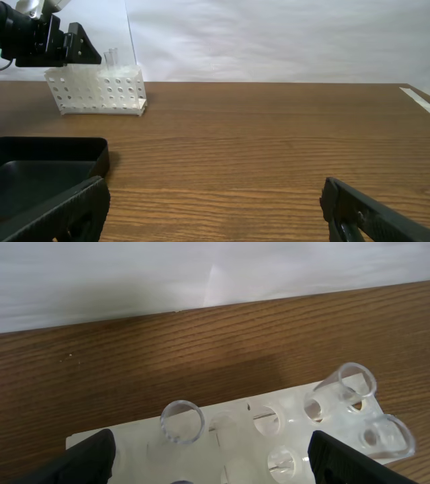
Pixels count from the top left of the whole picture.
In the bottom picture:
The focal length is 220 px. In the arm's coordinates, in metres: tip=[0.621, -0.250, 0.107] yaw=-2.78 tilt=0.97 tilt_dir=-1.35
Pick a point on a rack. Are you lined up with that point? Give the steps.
Rack: at (221, 438)
Spot straight below the gripper: (206, 448)
Offset right in the picture: about 0.008 m
Offset up in the picture: about 0.005 m
Picture right, in the arm's axes = (cos(yaw), sin(yaw)) = (cos(-2.78), sin(-2.78)) = (-0.935, -0.354)
Picture up, in the arm's axes = (-sin(yaw), cos(yaw)) = (0.354, -0.935)
Move = offset right * picture right + offset up * picture up = 0.008 * (-0.935, -0.354) + 0.005 * (0.354, -0.935) = (-0.006, -0.008) m
New position = tip + move = (0.621, -0.250) + (-0.006, -0.008) = (0.615, -0.258) m
Length of the move = sqrt((-0.006)^2 + (-0.008)^2) = 0.010 m
Lined up (within 0.02 m)? 0.010 < 0.02, so yes
